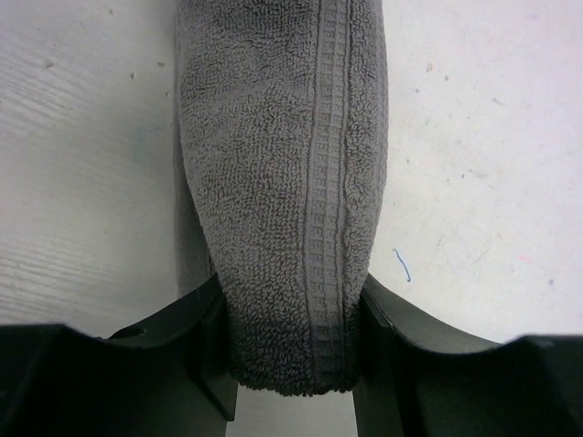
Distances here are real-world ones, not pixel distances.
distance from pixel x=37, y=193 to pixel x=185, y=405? About 142 mm.
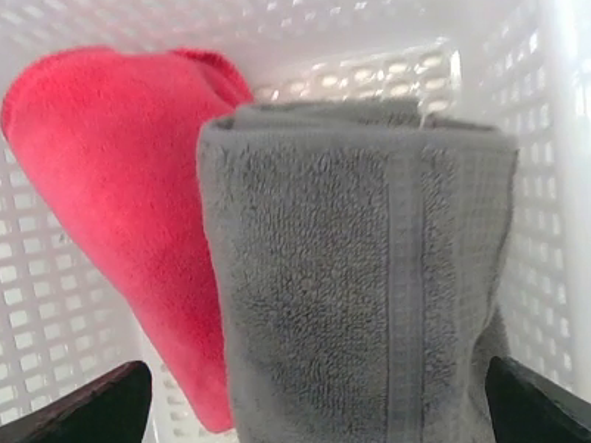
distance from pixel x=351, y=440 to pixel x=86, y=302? About 189 mm.
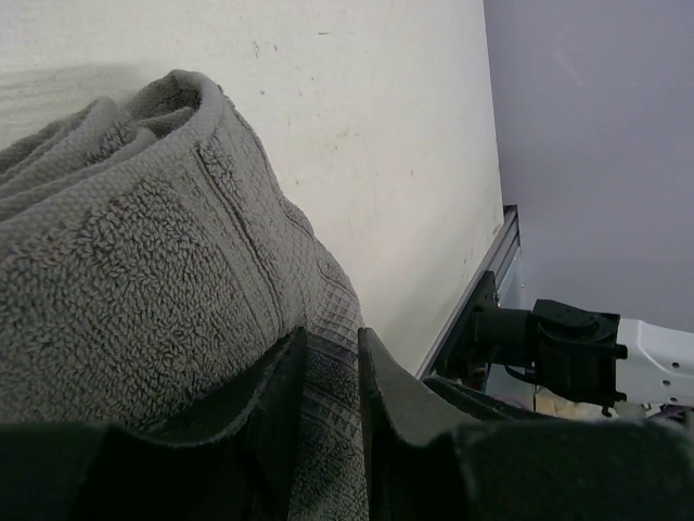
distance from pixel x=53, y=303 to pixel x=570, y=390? About 429 mm.
